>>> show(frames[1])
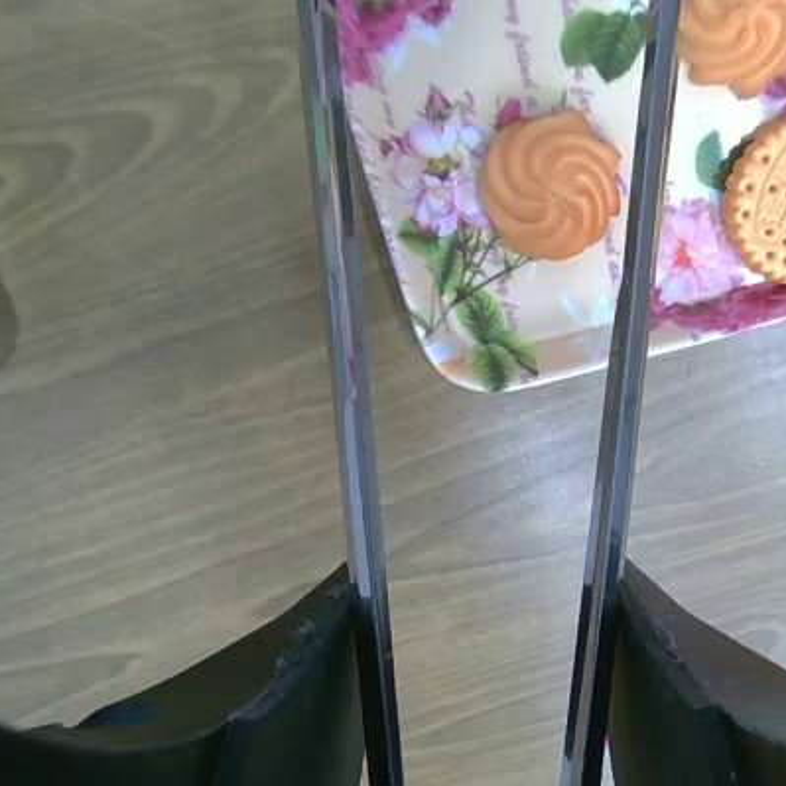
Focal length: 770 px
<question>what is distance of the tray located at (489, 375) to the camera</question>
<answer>24.4 cm</answer>
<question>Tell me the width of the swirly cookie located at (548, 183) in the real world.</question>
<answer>4.0 cm</answer>
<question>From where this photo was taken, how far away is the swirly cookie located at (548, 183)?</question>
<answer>22.0 cm</answer>
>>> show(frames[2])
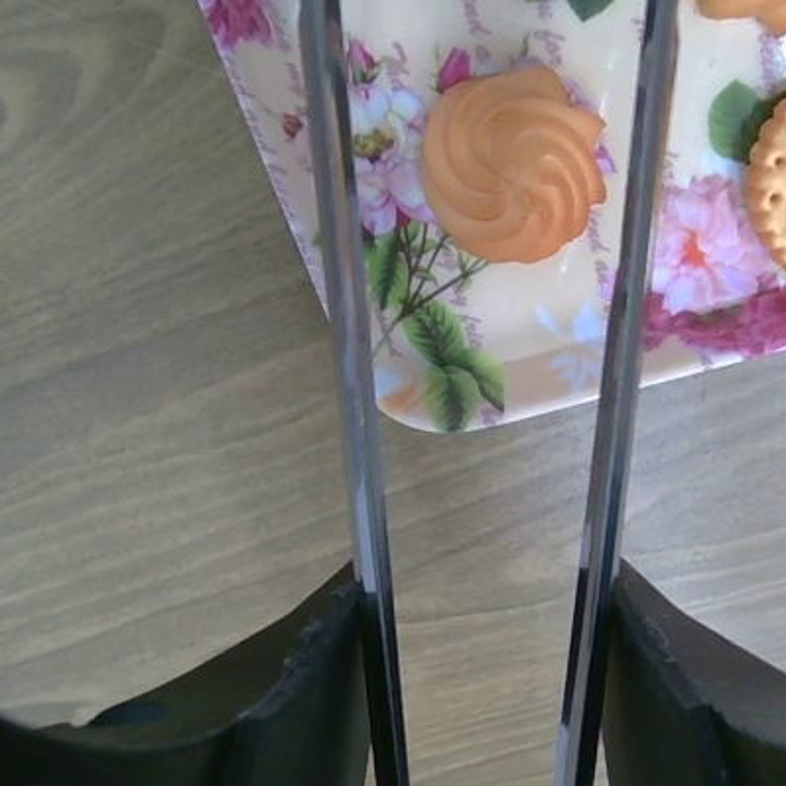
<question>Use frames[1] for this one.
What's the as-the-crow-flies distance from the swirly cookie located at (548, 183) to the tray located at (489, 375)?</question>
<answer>5.9 cm</answer>
